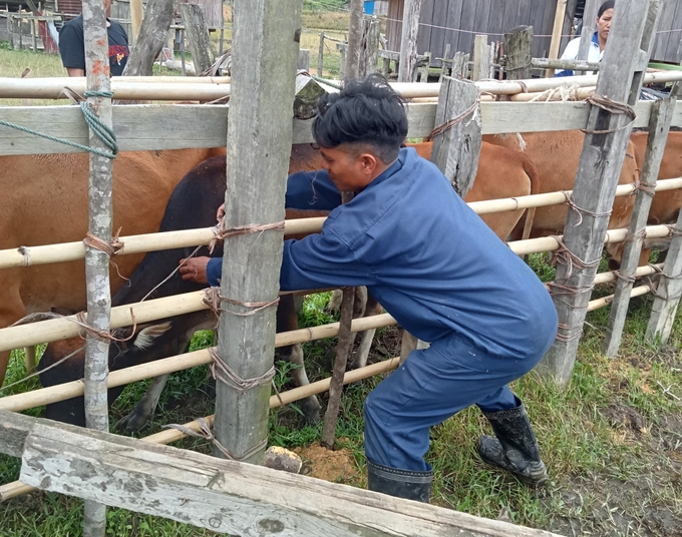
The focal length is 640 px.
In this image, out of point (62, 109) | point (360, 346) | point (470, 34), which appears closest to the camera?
point (62, 109)

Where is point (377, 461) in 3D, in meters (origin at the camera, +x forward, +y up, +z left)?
(2.57, -0.78, -0.15)

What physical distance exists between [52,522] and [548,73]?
9998mm

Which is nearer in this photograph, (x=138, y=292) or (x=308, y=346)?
(x=138, y=292)

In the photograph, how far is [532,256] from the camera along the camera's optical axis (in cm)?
617

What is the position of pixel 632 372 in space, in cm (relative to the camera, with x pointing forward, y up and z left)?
(436, -71, -199)

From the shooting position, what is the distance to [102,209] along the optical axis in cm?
215

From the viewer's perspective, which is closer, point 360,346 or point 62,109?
point 62,109

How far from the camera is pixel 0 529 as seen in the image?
2.73 metres

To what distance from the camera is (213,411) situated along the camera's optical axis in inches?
149

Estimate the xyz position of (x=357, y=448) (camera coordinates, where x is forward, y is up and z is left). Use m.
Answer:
(3.43, -0.97, -0.09)

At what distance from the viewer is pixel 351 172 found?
7.72 feet

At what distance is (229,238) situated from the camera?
236 centimetres

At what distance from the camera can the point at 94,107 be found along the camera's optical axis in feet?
6.70

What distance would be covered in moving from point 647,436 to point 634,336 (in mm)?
1257

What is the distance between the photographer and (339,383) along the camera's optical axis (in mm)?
3217

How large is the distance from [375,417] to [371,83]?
1.30m

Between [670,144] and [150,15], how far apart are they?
4.19m

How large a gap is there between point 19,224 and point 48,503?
4.83ft

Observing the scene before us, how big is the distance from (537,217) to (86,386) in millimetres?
3859

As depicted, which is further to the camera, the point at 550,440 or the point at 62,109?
the point at 550,440

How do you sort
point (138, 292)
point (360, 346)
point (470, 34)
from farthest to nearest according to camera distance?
1. point (470, 34)
2. point (360, 346)
3. point (138, 292)

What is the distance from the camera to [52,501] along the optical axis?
287 centimetres
